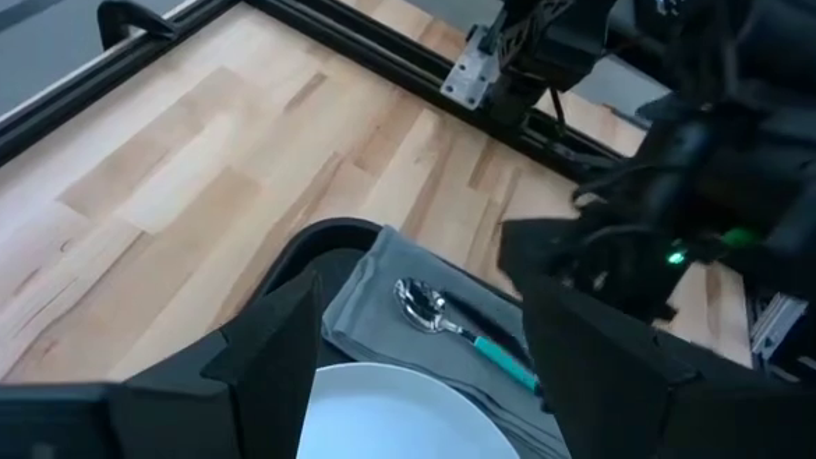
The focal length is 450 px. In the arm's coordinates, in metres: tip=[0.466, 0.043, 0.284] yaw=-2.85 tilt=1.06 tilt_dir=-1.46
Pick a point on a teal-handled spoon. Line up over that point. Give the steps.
Teal-handled spoon: at (423, 304)
Going straight down, the gripper lands: below the image
Gap right in the image ~ 0.105 m
Gap up in the image ~ 0.133 m
Image right, in the arm's axes = (cos(yaw), sin(yaw)) = (cos(-2.85), sin(-2.85)) = (-0.958, -0.287)
Image up, in the arm's axes = (-sin(yaw), cos(yaw)) = (0.287, -0.958)
Move = gap right * image right + gap up * image up = 0.105 * (-0.958, -0.287) + 0.133 * (0.287, -0.958) = (-0.062, -0.158) m
Goal = tip + move = (0.466, 0.043) + (-0.062, -0.158) = (0.404, -0.115) m
Distance to move = sqrt((-0.062)**2 + (-0.158)**2) = 0.170 m
Lined up before the move (within 0.02 m)? 0.170 >= 0.02, so no
